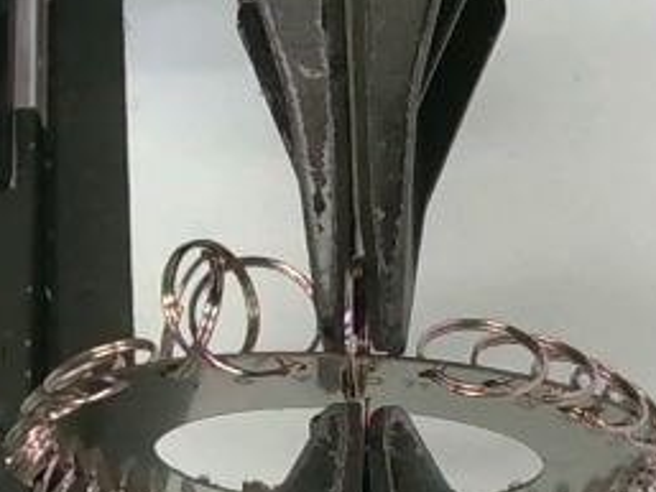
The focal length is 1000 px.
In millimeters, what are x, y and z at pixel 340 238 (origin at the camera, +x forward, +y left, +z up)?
(153, -2, 1)

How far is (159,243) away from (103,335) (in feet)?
0.155

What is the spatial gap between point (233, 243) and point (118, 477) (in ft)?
0.760

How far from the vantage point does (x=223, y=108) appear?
472 millimetres

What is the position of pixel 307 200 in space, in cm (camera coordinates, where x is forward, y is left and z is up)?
(15.5, 0.3, 0.7)

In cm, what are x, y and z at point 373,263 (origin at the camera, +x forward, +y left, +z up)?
(15.4, -0.7, -0.3)

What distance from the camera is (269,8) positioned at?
14.6cm

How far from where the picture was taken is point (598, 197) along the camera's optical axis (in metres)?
0.448

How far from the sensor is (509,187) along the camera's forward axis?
45.1cm

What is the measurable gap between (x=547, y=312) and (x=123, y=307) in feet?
0.593

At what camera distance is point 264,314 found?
0.425m

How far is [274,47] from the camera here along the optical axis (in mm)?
149

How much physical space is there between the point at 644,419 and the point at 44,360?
29.2 centimetres

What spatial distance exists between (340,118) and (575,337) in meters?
0.293

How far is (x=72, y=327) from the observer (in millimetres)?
426

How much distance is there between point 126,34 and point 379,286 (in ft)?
1.213

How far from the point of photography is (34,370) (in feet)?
1.354

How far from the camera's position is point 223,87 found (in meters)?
0.478
